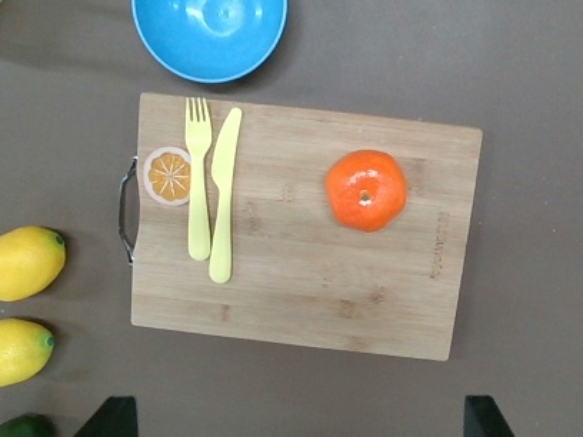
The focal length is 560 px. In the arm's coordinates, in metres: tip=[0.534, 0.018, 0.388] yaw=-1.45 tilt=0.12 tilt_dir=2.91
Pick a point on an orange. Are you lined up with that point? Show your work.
Orange: at (366, 184)
Spot straight below the gripper: (341, 195)
Gap right in the picture ~ 0.022 m
Gap up in the picture ~ 0.009 m
Picture right, in the arm's axes = (cos(yaw), sin(yaw)) = (cos(-1.45), sin(-1.45)) = (0.121, -0.993)
Picture up, in the arm's axes = (-sin(yaw), cos(yaw)) = (0.993, 0.121)
Move = gap right * picture right + gap up * picture up = 0.022 * (0.121, -0.993) + 0.009 * (0.993, 0.121) = (0.012, -0.021) m
Target = tip + move = (0.534, 0.018) + (0.012, -0.021) = (0.546, -0.003) m
Distance to move = sqrt(0.012**2 + (-0.021)**2) = 0.024 m
Lined up (within 0.02 m)? 0.024 >= 0.02, so no
